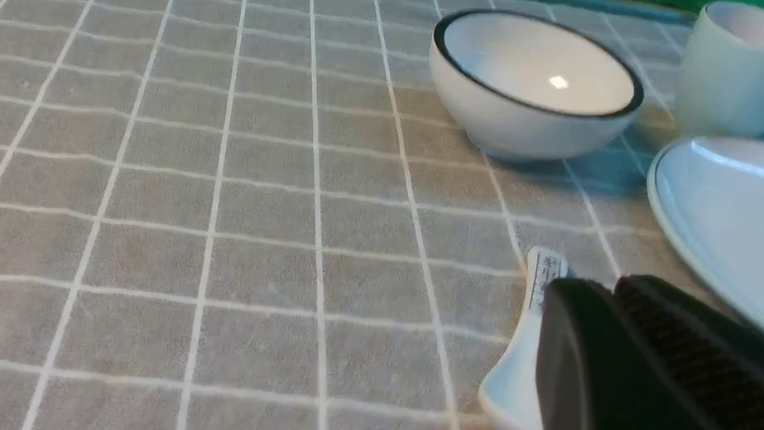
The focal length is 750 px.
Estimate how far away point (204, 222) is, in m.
0.334
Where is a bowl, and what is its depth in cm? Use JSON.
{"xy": [538, 89], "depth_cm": 43.7}
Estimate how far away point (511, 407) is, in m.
0.275
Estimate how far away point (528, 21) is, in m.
0.447
